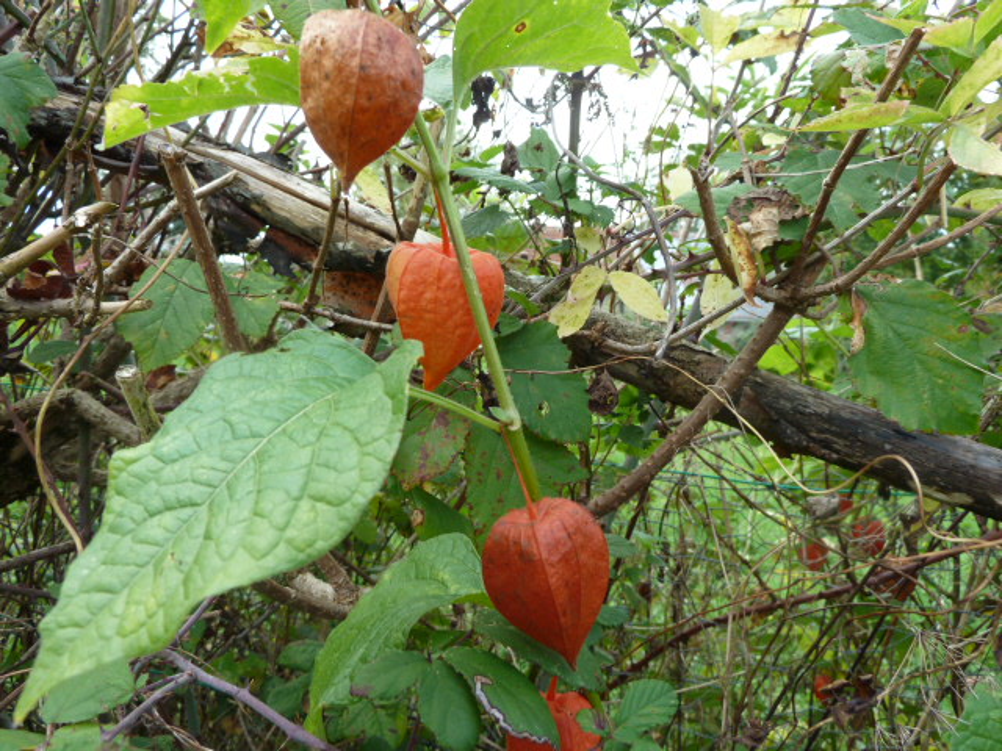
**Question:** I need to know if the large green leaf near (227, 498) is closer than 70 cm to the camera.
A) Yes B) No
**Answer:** A

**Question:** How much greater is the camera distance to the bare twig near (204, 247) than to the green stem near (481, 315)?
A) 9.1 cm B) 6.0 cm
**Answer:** A

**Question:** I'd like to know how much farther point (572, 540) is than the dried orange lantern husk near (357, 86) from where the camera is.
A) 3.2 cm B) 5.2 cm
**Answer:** B

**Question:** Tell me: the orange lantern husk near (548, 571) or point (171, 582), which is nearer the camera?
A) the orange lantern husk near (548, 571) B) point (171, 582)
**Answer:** B

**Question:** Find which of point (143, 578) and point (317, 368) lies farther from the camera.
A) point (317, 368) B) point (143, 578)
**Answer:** A

